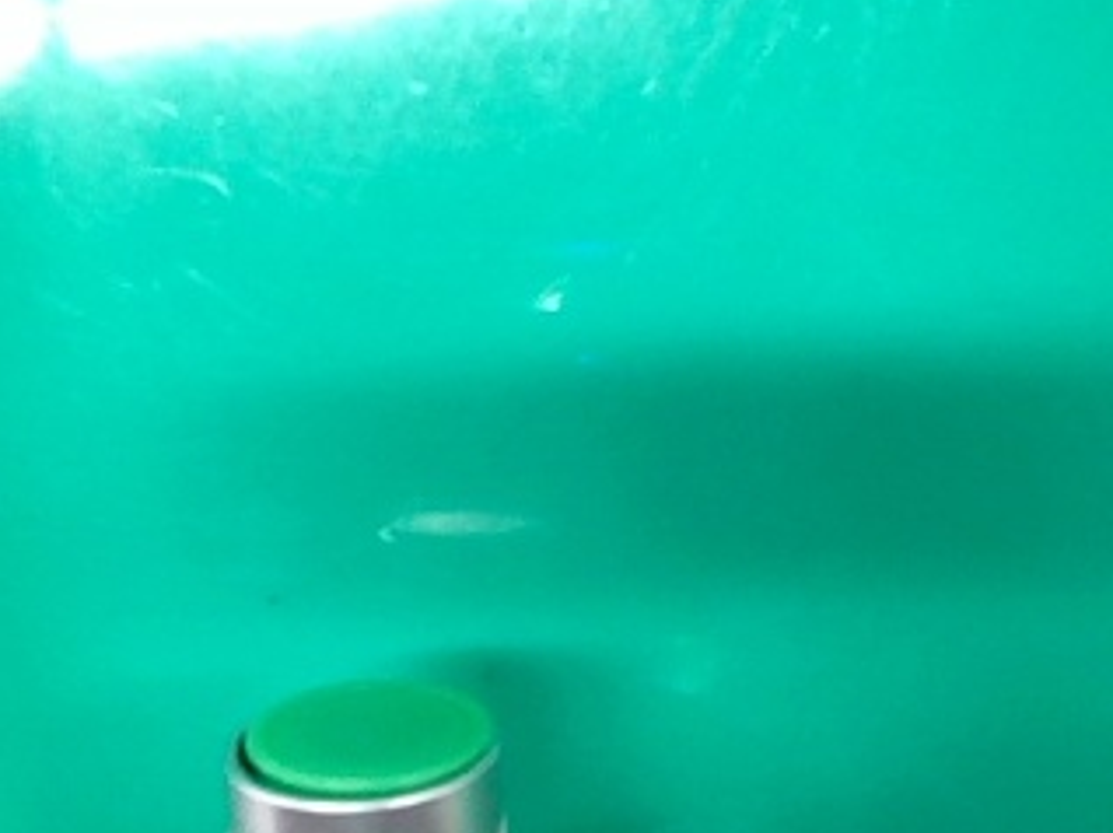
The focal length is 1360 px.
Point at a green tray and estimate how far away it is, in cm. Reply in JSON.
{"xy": [838, 243], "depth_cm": 15.8}
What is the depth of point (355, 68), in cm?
15.9
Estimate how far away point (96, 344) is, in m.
0.170
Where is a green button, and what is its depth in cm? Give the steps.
Location: (365, 740)
Opposite edges: (246, 740), (495, 740)
Size in pixels = 495 - 246 = 249 px
Physical size ≈ 2.5 cm
Distance = focal length * physical size / size in pixels = 1360 * 2.5 / 249 = 13.7 cm
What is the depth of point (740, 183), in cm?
15.8
